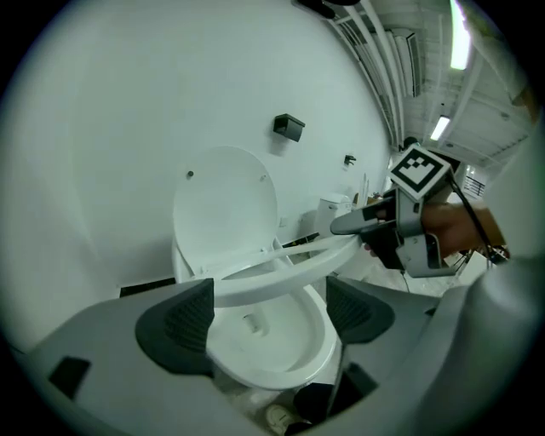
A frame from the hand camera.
Tell me the distance from the camera to the surface at (326, 322).
0.288 metres
What is the distance between the camera and the lid at (226, 213)?
0.402 metres
What's the depth to the surface at (329, 111)?
0.914 metres
